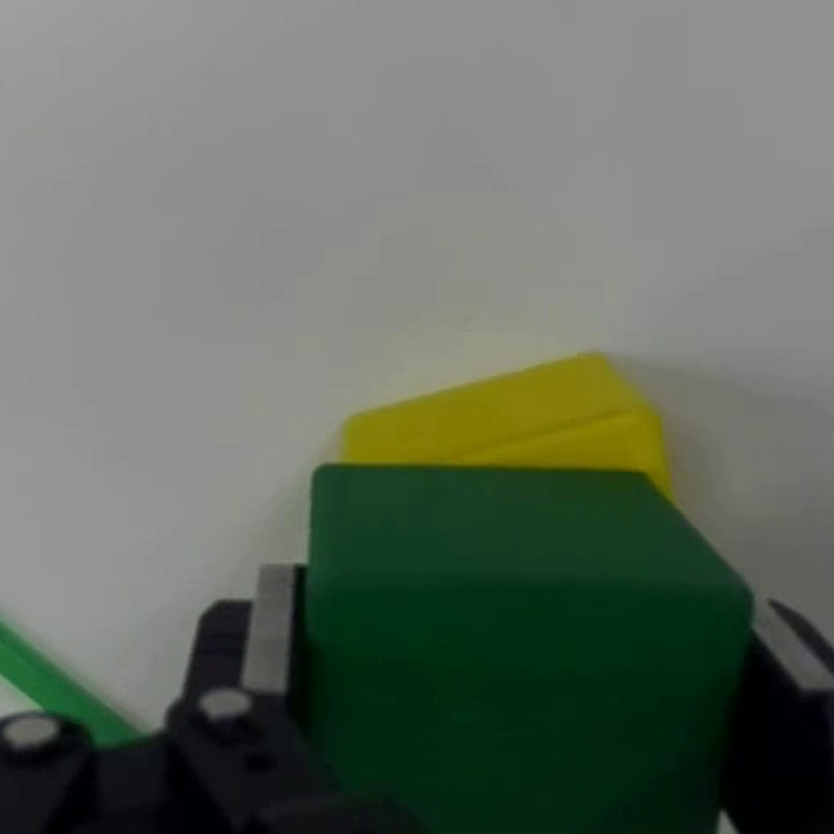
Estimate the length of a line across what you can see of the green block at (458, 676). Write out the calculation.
Physical span ≈ 5.1 cm
Opposite edges: (310, 666), (731, 695)
Apparent span = sqrt((731 - 310)^2 + (695 - 666)^2) = 422 px
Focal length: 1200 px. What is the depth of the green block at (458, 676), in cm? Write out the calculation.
Depth = focal length * physical span / apparent span = 1200 * 5.1 / 422 = 14.5 cm
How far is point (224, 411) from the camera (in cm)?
23.1
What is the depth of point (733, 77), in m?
0.203
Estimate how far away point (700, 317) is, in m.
0.216
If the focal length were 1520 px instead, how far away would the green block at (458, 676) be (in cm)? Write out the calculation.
Depth = focal length * physical span / apparent span = 1520 * 5.1 / 422 = 18.4 cm
